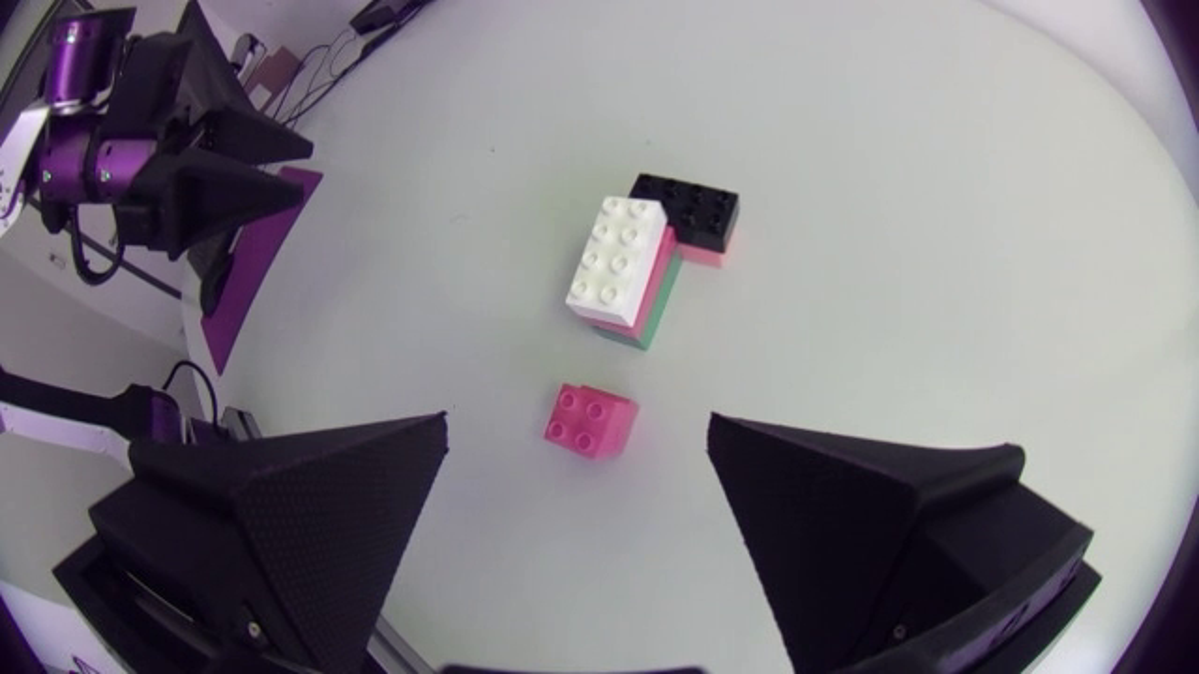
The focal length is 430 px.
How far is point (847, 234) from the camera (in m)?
0.229
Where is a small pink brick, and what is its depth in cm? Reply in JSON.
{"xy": [589, 427], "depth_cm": 20.5}
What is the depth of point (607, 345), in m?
0.263
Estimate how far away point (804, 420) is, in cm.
20.3
